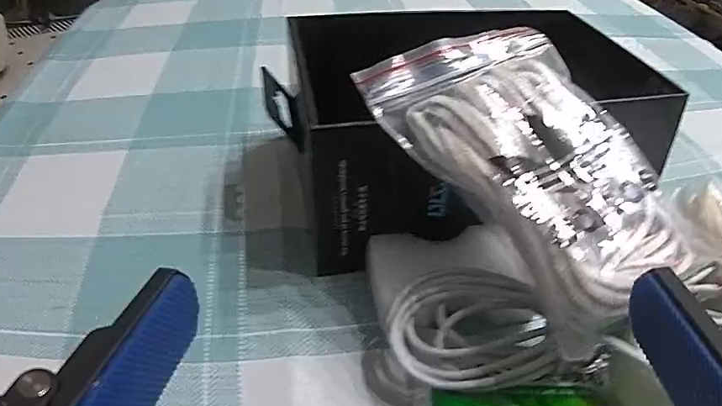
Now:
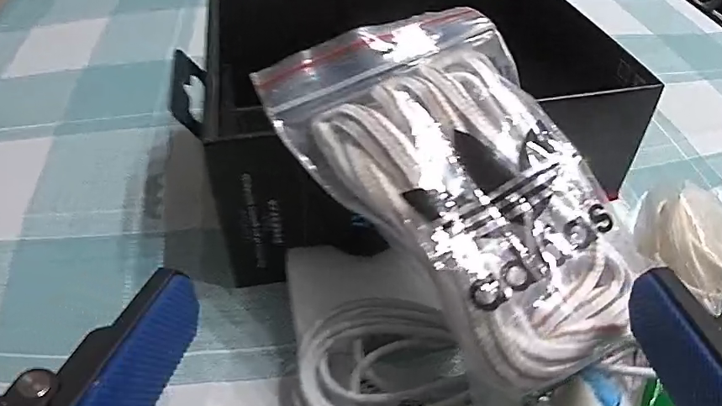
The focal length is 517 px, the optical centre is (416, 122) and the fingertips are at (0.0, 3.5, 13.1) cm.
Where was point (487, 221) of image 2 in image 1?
[557, 181]
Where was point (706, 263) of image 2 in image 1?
out of view
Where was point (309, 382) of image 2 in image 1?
[398, 342]
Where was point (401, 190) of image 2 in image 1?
[486, 158]
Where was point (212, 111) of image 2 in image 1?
[309, 110]
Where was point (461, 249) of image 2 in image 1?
[538, 200]
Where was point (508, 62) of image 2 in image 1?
[562, 68]
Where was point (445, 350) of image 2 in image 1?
[517, 312]
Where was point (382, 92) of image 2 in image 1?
[465, 87]
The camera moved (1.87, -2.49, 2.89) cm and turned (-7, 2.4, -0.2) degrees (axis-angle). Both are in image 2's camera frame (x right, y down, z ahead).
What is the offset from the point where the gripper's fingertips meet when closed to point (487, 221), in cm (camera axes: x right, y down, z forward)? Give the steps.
Match in image 1: (557, 181)
Lens distortion: small
Corrected for the turn = (557, 181) rotated by (7, -2.4, 0.2) degrees = (533, 118)
Parallax in y = 118 - 221 = -103 px
Pixels from centre = 118 - 122 = -4 px
Depth = (focal length · move down - pixels from centre · move ahead) / parallax = (517 · (-2.49) - (-4) · 2.89) / (-103) = (-1287.33 - (-11.56)) / (-103) = -1275.77 / (-103) = 12.4 cm
Right of the camera = (x - centre x) · depth / focal length = (487 - 416) · 12.4 / 517 = 1.7 cm
Down from the camera = (y - centre y) · depth / focal length = (221 - 122) · 12.4 / 517 = 2.4 cm
Offset = (right, down, depth) - fingertips = (1.7, 2.4, 12.4) - (0.0, 3.5, 13.1) = (1.7, -1.1, -0.7) cm
Is that point where the fingertips would close? maybe
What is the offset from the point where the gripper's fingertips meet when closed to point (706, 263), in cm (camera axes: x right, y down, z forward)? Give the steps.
Match in image 1: out of view, so can't triangulate
Depth ≈ 16.2 cm
Right of the camera ≈ 10.6 cm
Down from the camera ≈ 5.1 cm
Offset = (right, down, depth) - fingertips = (10.6, 5.1, 16.2) - (0.0, 3.5, 13.1) = (10.6, 1.6, 3.1) cm
Is that point where the fingertips would close? no
